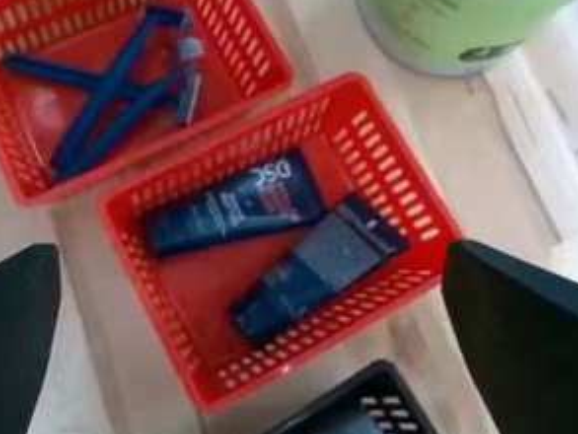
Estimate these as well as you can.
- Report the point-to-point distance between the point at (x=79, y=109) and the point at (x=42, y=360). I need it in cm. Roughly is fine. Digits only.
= 29
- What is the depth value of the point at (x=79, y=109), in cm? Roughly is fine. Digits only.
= 36
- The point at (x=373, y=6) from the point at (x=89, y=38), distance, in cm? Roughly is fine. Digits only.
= 17
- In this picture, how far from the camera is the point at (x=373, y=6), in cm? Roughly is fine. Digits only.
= 39
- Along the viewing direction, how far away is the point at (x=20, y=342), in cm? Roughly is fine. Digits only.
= 9
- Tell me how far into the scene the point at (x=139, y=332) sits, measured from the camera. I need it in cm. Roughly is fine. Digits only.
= 34
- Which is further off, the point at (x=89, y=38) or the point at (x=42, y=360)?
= point at (x=89, y=38)
